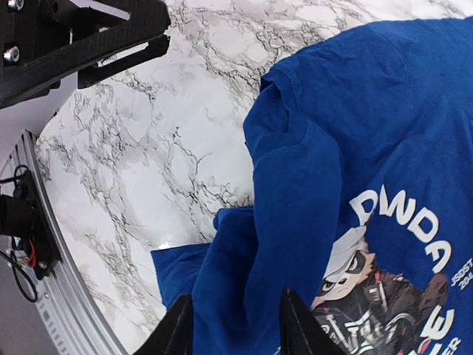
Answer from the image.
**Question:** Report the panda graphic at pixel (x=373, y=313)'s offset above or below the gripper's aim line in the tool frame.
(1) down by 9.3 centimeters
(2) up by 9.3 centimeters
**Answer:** 1

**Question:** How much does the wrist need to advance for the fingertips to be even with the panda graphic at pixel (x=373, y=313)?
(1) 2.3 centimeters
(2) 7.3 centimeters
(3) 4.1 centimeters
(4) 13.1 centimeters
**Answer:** 3

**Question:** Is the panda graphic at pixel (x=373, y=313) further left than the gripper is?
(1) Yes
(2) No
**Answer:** 2

